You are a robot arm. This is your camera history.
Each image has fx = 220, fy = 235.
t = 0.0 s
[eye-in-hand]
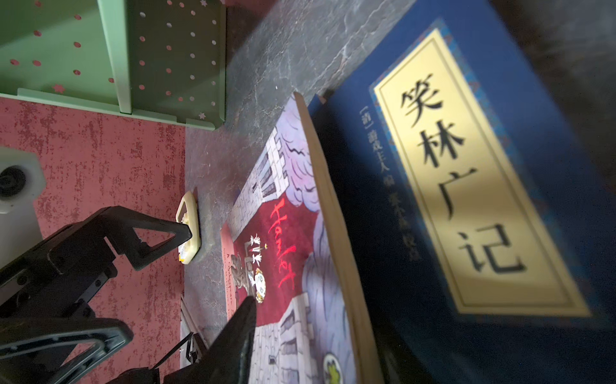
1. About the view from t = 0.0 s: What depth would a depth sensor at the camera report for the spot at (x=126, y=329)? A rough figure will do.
Approx. 13 centimetres
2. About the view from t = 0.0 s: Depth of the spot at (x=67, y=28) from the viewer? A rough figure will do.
Approx. 25 centimetres
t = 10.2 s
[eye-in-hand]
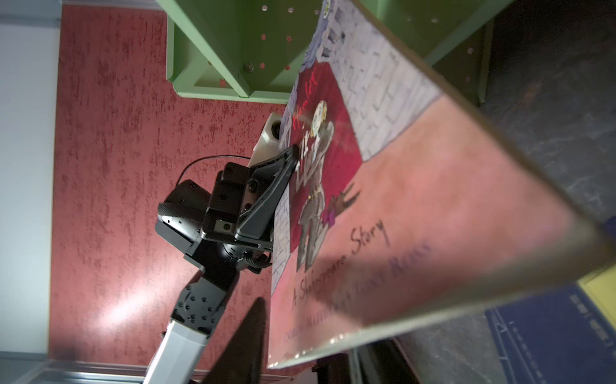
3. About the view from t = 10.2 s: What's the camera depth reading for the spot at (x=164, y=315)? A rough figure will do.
Approx. 64 centimetres
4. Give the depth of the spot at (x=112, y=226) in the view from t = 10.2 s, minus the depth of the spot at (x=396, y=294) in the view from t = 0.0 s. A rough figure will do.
54 centimetres
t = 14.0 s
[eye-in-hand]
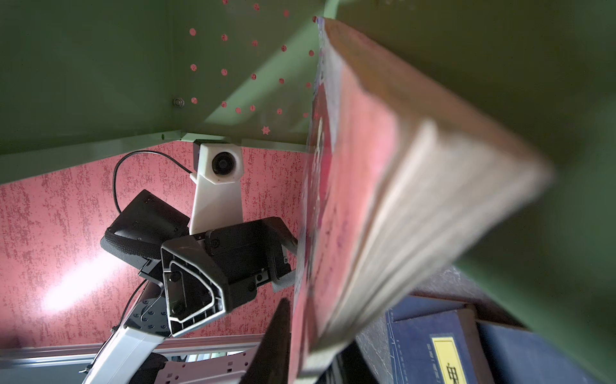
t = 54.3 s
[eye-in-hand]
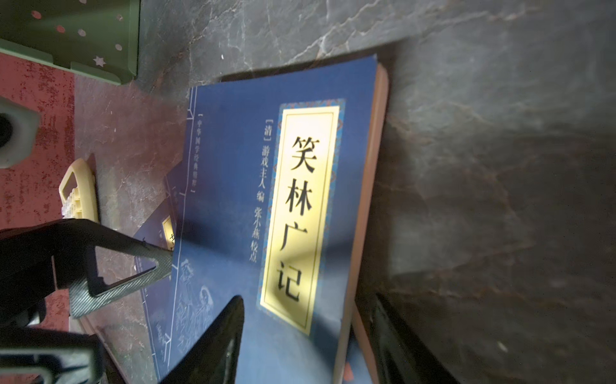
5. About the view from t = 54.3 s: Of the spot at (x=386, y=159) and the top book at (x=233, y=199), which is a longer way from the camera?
The top book at (x=233, y=199)
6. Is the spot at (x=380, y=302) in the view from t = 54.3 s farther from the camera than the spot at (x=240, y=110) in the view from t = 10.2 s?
No
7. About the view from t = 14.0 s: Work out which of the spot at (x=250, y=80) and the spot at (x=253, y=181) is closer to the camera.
The spot at (x=250, y=80)
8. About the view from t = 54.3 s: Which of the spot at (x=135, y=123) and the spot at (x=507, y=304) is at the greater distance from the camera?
The spot at (x=135, y=123)
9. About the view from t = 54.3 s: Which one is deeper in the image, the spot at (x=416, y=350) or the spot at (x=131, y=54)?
The spot at (x=131, y=54)
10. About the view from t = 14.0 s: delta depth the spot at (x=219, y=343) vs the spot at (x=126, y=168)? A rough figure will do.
Approx. 14 centimetres
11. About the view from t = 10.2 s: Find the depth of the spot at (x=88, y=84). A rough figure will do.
Approx. 62 centimetres
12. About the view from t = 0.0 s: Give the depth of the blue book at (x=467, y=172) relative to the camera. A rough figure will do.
Approx. 7 centimetres
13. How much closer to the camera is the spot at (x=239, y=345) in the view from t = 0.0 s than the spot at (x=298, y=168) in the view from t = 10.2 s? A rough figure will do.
7 centimetres
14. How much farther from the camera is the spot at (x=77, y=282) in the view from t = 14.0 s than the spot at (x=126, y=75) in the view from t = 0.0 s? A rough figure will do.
44 centimetres
